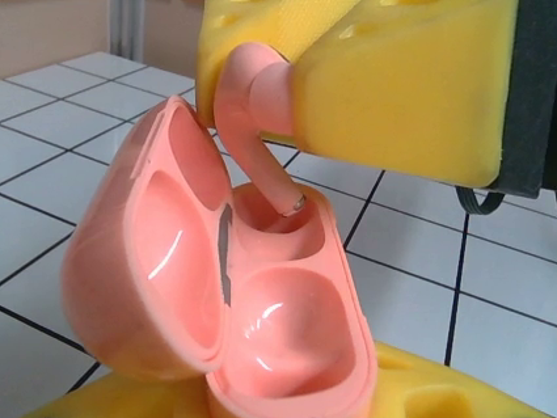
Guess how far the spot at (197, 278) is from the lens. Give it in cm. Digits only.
7.0
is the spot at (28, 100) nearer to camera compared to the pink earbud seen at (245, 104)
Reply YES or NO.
NO
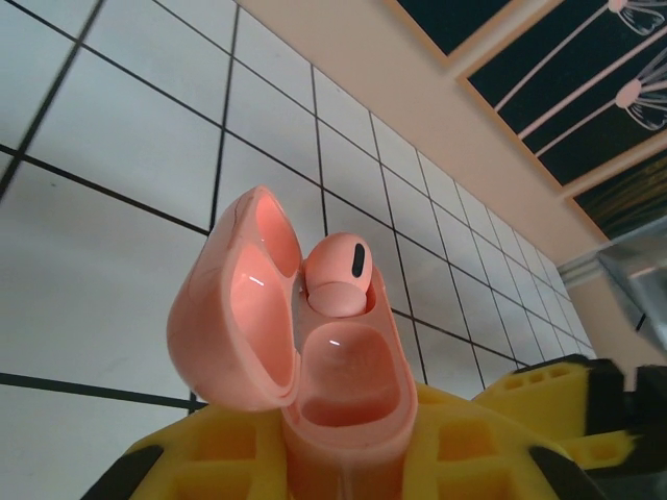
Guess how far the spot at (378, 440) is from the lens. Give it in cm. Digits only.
5.8
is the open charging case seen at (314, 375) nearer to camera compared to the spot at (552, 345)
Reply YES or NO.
YES
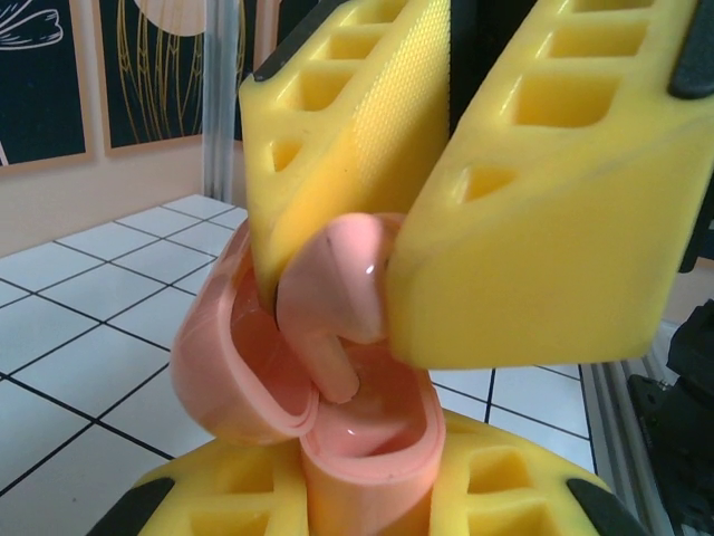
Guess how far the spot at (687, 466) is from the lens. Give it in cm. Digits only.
40.3
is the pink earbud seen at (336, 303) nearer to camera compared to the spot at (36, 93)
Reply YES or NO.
YES
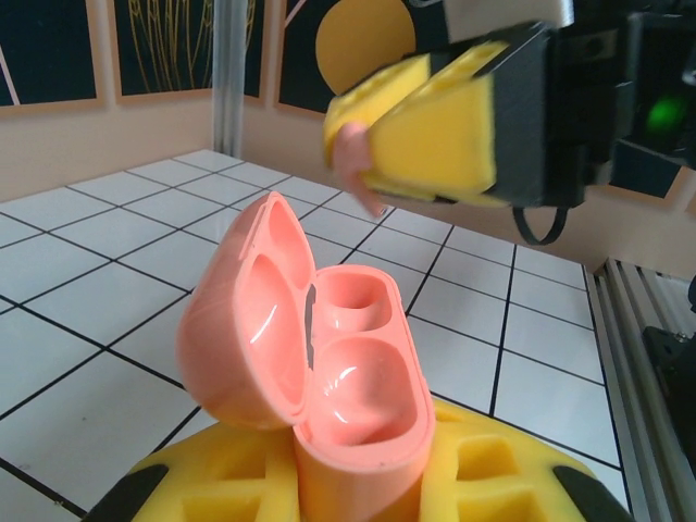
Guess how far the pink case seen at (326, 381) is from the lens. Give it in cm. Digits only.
7.3
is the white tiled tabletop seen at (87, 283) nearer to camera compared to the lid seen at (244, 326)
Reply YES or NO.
NO
